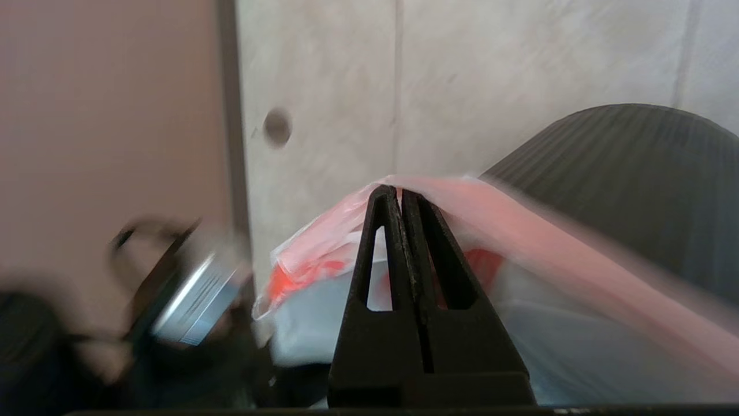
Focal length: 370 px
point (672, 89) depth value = 34.0 centimeters
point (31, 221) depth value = 42.2 centimeters
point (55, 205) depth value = 43.9 centimeters
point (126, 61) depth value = 48.5 centimeters
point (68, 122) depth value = 44.0 centimeters
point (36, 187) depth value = 42.3 centimeters
